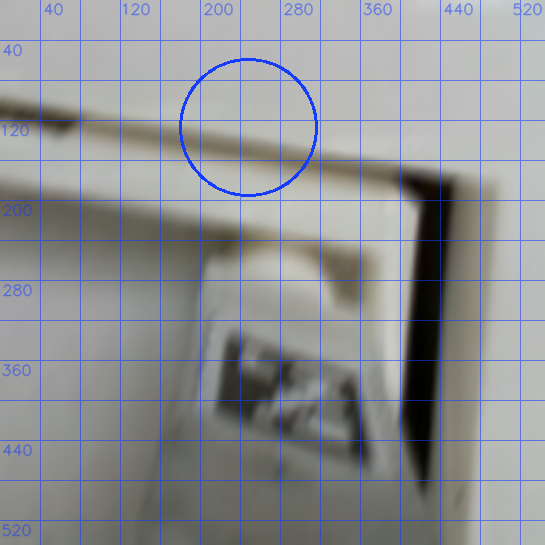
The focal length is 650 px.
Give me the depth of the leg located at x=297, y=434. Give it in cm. 8.3
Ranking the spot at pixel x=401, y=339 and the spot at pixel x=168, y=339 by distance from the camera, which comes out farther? spot at pixel x=168, y=339
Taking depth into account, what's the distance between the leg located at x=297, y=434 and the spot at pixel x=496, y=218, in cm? 6.1
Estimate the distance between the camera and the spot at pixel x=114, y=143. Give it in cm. 12.6
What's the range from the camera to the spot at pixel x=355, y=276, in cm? 13.8
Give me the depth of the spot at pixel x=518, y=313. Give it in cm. 12.8
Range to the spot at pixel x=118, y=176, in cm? 12.5
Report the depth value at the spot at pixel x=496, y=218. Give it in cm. 12.6
